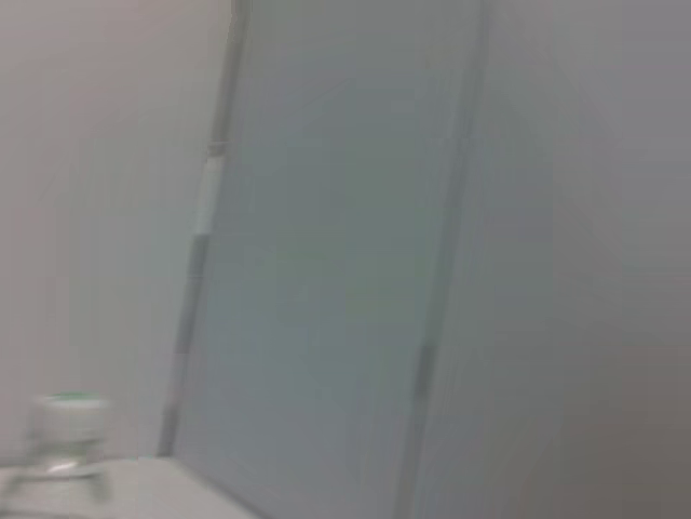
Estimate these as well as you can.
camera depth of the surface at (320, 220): 0.675 m.
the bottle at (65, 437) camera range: 0.302 m.
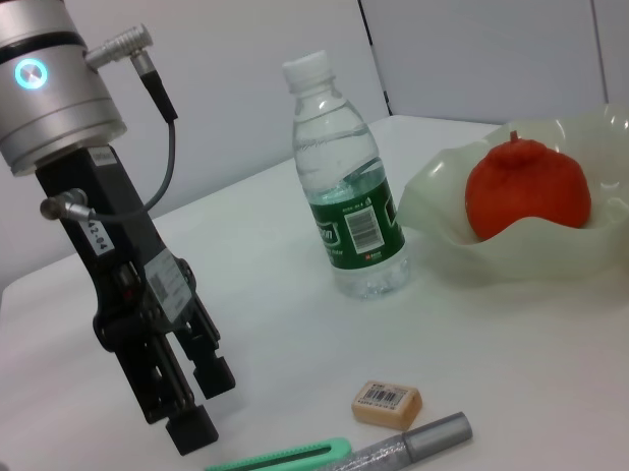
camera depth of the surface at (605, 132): 0.490 m.
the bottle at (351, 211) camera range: 0.424 m.
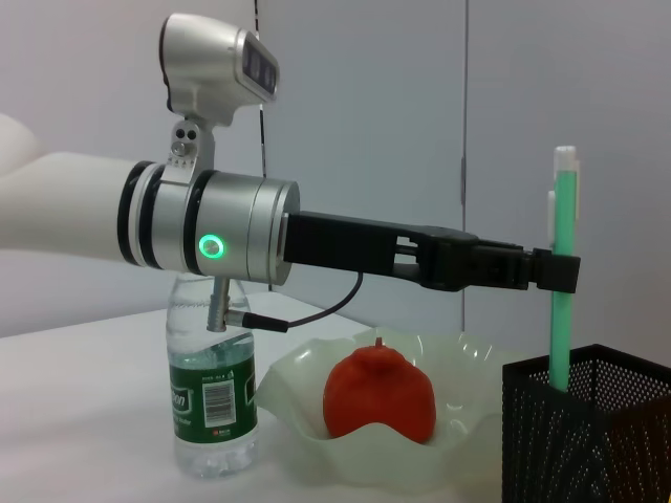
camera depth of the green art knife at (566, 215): 0.324 m.
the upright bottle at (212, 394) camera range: 0.430 m.
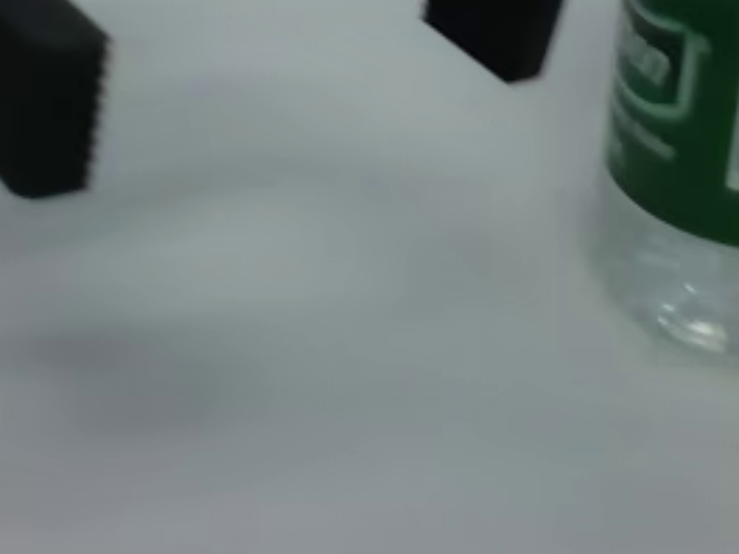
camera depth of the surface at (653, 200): 0.299 m.
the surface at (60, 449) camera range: 0.294 m.
